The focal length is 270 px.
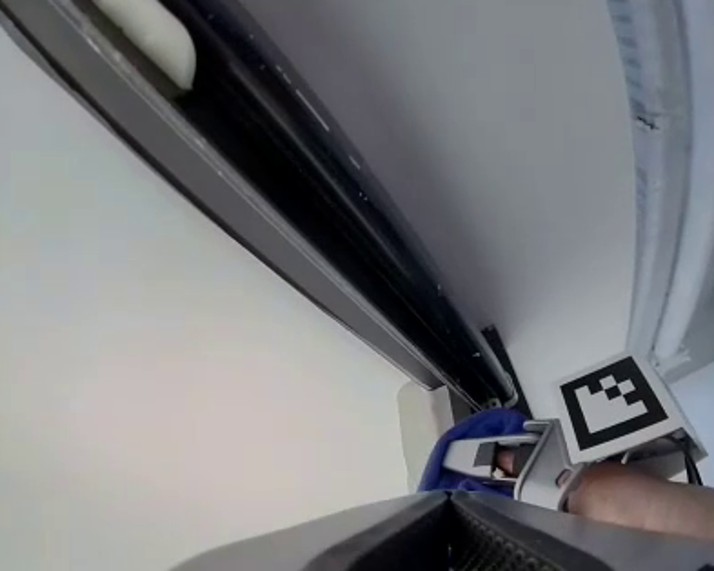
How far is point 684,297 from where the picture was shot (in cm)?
56.9

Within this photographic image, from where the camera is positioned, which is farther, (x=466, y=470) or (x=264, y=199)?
(x=466, y=470)

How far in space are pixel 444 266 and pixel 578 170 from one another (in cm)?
19.1

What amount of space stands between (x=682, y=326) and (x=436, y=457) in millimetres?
1386

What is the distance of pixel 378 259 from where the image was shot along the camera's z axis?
0.518 feet

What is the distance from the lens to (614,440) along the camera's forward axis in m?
0.08

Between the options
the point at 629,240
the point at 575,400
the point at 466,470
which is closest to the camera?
the point at 575,400

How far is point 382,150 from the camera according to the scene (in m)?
0.26

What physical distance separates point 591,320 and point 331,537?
51.2 centimetres

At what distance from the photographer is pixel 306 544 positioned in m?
0.06

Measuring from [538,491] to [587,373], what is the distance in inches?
3.17

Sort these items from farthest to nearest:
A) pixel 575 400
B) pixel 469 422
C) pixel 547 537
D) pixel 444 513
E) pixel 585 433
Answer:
pixel 469 422, pixel 575 400, pixel 585 433, pixel 444 513, pixel 547 537

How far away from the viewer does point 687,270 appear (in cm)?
49.8

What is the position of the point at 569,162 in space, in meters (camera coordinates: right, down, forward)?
(0.207, -0.145, 0.232)

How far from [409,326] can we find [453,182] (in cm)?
17.1

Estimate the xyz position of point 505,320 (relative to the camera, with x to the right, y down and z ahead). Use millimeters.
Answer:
(226, 47, 377)

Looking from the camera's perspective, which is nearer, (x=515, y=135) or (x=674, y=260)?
(x=515, y=135)

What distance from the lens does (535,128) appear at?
0.725 ft

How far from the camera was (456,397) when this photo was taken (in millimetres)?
299

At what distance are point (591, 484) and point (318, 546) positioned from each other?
137mm

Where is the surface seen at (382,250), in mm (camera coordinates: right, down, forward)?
(14, -20, 157)

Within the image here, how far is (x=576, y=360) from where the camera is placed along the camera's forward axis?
43.1 cm

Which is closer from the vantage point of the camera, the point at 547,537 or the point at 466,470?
the point at 547,537
